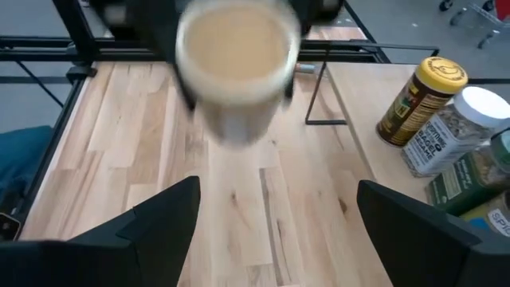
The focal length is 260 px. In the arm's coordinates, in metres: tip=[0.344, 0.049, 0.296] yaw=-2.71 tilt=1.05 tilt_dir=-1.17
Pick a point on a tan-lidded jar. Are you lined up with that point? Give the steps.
Tan-lidded jar: pixel (237, 40)
Where the gripper would land, going straight down: below the picture
Gap right in the picture: about -0.021 m
Gap up in the picture: about 0.065 m
Picture right, in the arm's axes = (cos(yaw), sin(yaw)) = (cos(-2.71), sin(-2.71)) = (-0.908, -0.418)
Picture up, in the arm's axes = (-sin(yaw), cos(yaw)) = (0.418, -0.908)
Move = gap right * picture right + gap up * picture up = -0.021 * (-0.908, -0.418) + 0.065 * (0.418, -0.908) = (0.046, -0.050) m
Target = tip + move = (0.344, 0.049) + (0.046, -0.050) = (0.390, -0.001) m
Distance to move = sqrt(0.046^2 + (-0.050)^2) = 0.068 m
Lined up (within 0.02 m)? 0.068 >= 0.02, so no
